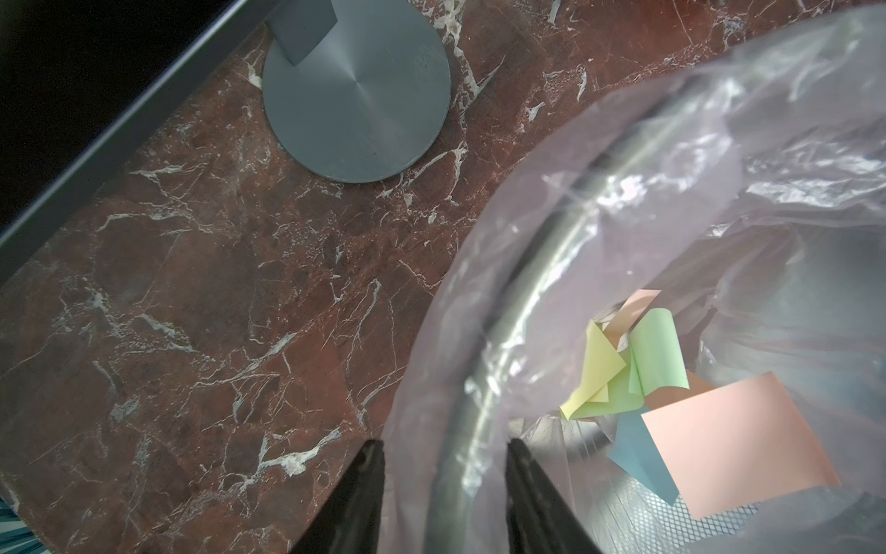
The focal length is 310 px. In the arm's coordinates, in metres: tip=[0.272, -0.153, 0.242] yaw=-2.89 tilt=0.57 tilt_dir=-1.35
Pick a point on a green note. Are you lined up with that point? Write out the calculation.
Green note: at (653, 341)
Going straight down, the gripper lands at: (442, 451)
Gap right in the image ≈ 0.151 m
Gap up in the image ≈ 0.019 m
Image right, in the arm's axes = (cos(yaw), sin(yaw)) = (cos(-2.89), sin(-2.89)) = (-0.969, -0.249)
Image up, in the arm's axes = (-sin(yaw), cos(yaw)) = (0.249, -0.969)
Move = gap right · image right + gap up · image up = 0.151 · (-0.969, -0.249) + 0.019 · (0.249, -0.969) = (-0.142, -0.056) m
Target = tip + move = (0.272, -0.153) + (-0.142, -0.056) = (0.130, -0.209) m
Distance to move = √((-0.142)² + (-0.056)²) = 0.153 m
Lined up (within 0.02 m)? 0.153 ≥ 0.02, so no
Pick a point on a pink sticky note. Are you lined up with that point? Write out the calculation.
Pink sticky note: at (739, 448)
Going straight down, the gripper lands at: (442, 451)
Gap right in the image ≈ 0.165 m
Gap up in the image ≈ -0.032 m
Image right, in the arm's axes = (cos(yaw), sin(yaw)) = (cos(-2.89), sin(-2.89)) = (-0.969, -0.249)
Image up, in the arm's axes = (-sin(yaw), cos(yaw)) = (0.249, -0.969)
Move = gap right · image right + gap up · image up = 0.165 · (-0.969, -0.249) + (-0.032) · (0.249, -0.969) = (-0.168, -0.010) m
Target = tip + move = (0.272, -0.153) + (-0.168, -0.010) = (0.104, -0.163) m
Distance to move = √((-0.168)² + (-0.010)²) = 0.168 m
Lined up (within 0.02 m)? 0.168 ≥ 0.02, so no
